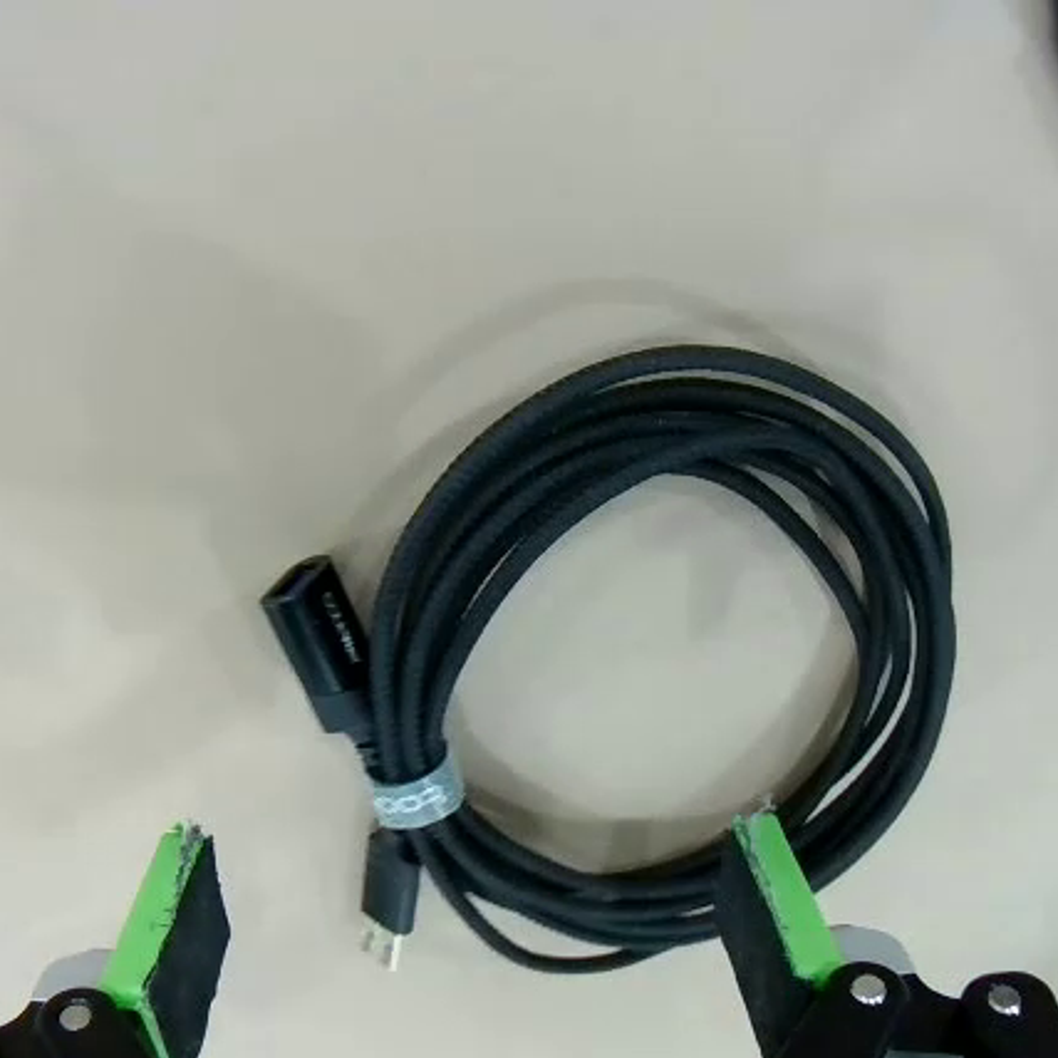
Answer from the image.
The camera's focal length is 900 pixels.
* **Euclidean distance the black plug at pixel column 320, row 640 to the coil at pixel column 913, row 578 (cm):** 12
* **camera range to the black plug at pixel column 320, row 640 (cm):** 16
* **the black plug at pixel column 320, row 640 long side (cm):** 4
